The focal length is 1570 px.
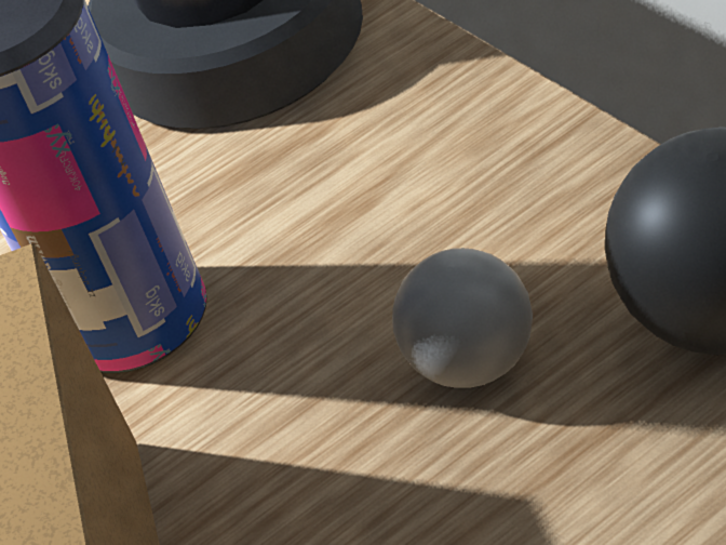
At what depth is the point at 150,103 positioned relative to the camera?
606 millimetres

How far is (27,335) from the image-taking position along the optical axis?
41.4 centimetres

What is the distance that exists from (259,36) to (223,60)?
1.6 centimetres

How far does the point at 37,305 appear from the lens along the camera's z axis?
0.42m

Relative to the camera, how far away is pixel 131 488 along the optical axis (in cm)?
45.6

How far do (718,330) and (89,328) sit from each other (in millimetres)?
200

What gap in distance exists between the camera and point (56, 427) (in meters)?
0.39

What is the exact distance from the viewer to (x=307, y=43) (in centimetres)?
59.5

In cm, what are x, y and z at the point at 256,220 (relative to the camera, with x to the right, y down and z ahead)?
(-3.9, -1.9, 56.7)

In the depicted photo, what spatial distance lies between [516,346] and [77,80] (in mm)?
151

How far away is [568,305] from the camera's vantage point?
0.51 m

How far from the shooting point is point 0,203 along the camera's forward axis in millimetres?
474

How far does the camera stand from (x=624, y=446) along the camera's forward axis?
18.14 inches

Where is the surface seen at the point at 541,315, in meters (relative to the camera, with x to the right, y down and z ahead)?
(0.057, 0.014, 0.504)

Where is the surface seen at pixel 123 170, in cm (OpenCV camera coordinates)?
(-7.3, -3.1, 47.7)
